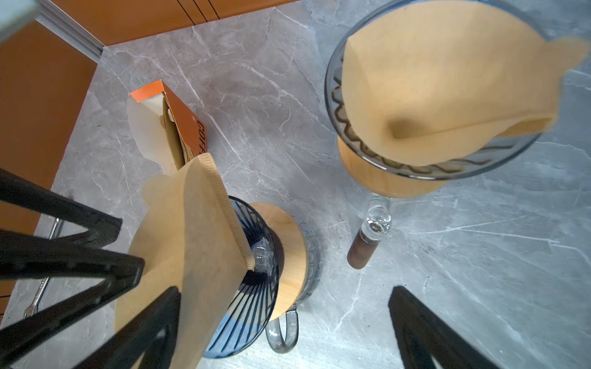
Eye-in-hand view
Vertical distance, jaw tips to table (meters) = 0.20
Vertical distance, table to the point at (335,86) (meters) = 0.19
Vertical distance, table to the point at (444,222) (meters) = 0.00
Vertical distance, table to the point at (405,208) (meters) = 0.00
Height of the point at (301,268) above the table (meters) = 0.11
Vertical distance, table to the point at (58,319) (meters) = 0.23
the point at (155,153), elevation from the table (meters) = 0.07
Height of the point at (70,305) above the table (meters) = 0.23
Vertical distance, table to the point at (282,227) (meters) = 0.11
